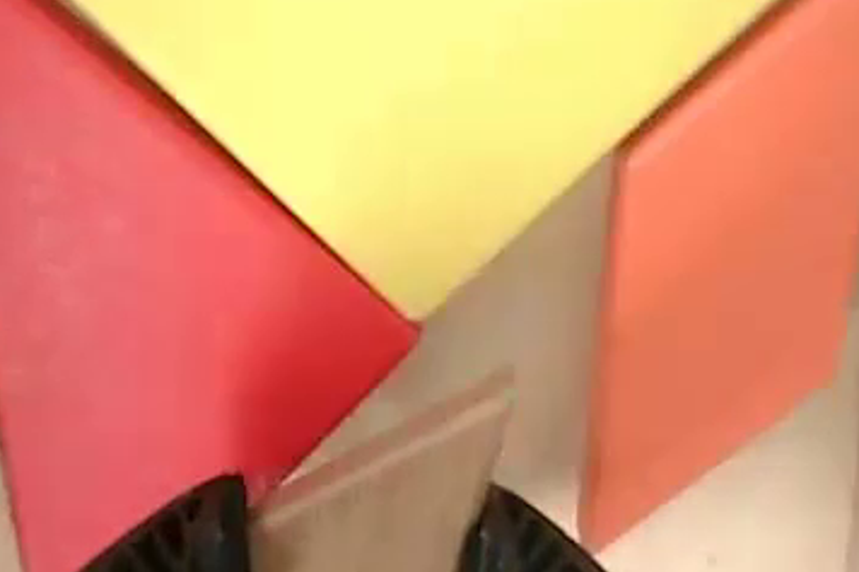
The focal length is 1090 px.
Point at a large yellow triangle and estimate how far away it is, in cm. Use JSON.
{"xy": [416, 34], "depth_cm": 11.8}
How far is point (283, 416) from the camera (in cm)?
13.4
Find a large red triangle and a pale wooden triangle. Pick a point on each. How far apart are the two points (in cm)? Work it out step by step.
Large red triangle: pixel (104, 302), depth ≈ 12.9 cm
Pale wooden triangle: pixel (382, 483), depth ≈ 12.4 cm
Gap across the image ≈ 3.9 cm
Depth gap = 12.9 - 12.4 = 0.5 cm
Straight-line distance = √(gap across the image² + depth gap²) = √(3.9² + 0.5²) = 3.9 cm
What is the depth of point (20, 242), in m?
0.126
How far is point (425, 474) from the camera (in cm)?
12.3
